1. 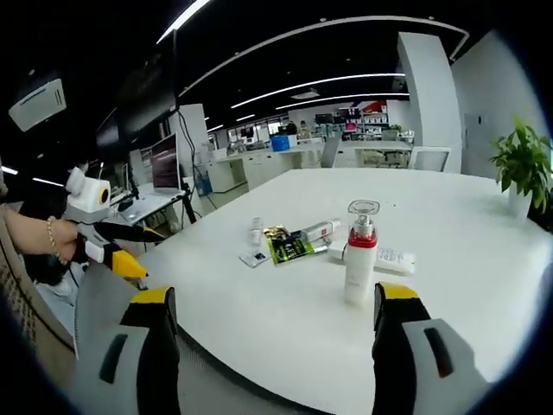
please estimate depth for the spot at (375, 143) 2.480 m
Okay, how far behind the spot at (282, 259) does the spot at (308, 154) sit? 2.699 m
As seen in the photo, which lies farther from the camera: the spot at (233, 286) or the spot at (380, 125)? the spot at (380, 125)
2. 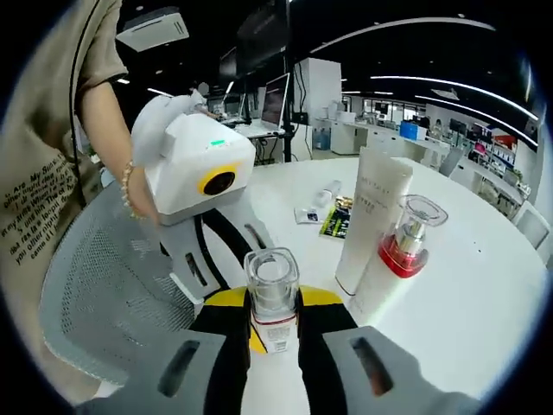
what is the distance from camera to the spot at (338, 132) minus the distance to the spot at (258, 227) 3.146 m
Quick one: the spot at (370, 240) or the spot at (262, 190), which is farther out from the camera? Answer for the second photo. the spot at (262, 190)
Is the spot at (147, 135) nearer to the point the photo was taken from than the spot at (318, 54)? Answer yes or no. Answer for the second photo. yes
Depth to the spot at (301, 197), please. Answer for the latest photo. 0.465 m
